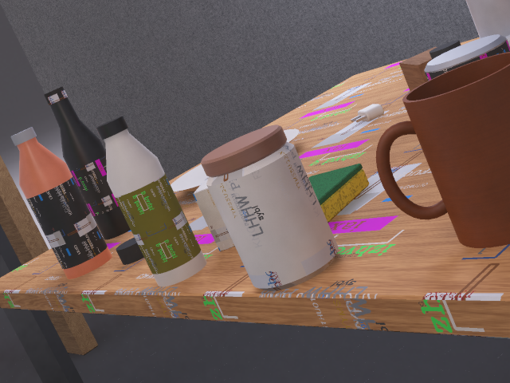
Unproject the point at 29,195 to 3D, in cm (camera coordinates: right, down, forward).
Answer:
(-28.7, 0.6, 102.8)

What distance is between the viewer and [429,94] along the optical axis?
607 mm

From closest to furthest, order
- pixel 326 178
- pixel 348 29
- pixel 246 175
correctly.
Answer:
pixel 246 175
pixel 326 178
pixel 348 29

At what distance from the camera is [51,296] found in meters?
1.04

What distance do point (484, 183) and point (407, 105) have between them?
0.08m

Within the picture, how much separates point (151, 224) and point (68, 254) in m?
0.28

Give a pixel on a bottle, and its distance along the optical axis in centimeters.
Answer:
(150, 206), 80.2 centimeters

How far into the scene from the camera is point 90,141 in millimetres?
1177

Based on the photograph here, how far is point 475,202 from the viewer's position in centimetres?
55.4

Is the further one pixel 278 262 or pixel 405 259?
pixel 278 262

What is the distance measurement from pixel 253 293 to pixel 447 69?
0.25 m

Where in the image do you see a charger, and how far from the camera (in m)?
(369, 113), 1.194 m

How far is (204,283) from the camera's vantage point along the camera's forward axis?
0.78m

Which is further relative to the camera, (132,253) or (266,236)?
(132,253)

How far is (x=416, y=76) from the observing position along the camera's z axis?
3.705ft

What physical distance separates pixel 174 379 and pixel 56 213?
5.316ft

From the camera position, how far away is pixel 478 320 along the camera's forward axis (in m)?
0.51

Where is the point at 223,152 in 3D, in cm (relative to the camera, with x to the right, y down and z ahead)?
(-2.6, -3.2, 65.8)

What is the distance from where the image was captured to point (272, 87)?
418.6 cm
